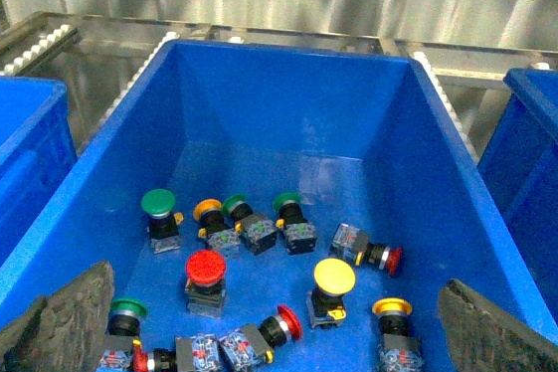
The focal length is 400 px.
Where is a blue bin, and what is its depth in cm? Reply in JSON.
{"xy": [351, 130], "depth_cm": 62.4}
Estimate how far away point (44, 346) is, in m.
0.07
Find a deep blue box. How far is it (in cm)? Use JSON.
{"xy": [523, 122], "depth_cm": 47.0}
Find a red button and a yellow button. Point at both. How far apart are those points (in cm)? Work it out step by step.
Red button: pixel (205, 265), depth ~ 40.1 cm
Yellow button: pixel (335, 278), depth ~ 39.5 cm
Gap across the image ~ 13.1 cm
Depth gap = 40.1 - 39.5 = 0.6 cm
Total distance = sqrt(gap across the image**2 + depth gap**2) = sqrt(13.1**2 + 0.6**2) = 13.1 cm
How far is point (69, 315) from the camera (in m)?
0.08
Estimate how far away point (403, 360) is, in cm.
35.9
